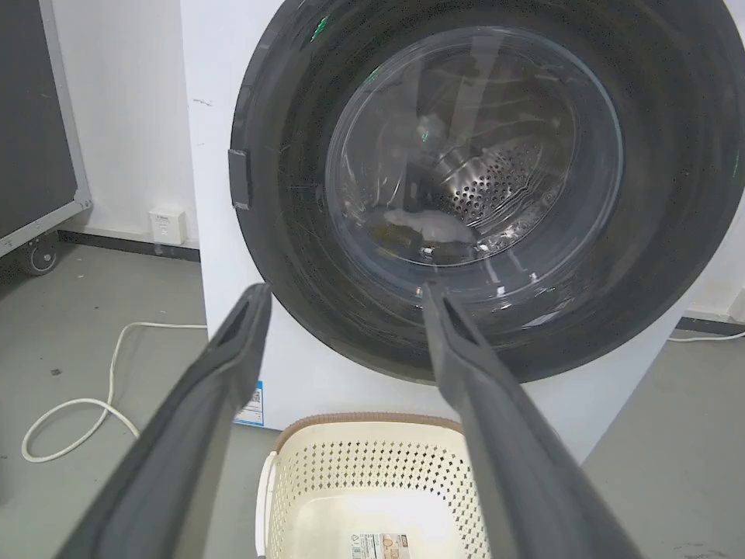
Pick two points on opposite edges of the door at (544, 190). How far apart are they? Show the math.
Real size ≈ 48.1 cm
Edge pixels: (231, 190), (742, 190)
Apparent size = 742 - 231 = 511 px
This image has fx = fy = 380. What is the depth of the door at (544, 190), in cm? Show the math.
Distance from the camera = focal length × real size / apparent size = 380 × 48.1 / 511 = 35.8 cm
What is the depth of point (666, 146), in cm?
32.9
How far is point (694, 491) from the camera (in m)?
0.631
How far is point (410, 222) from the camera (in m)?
0.471
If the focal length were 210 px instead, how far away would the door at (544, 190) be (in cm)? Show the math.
Distance from the camera = focal length × real size / apparent size = 210 × 48.1 / 511 = 19.8 cm
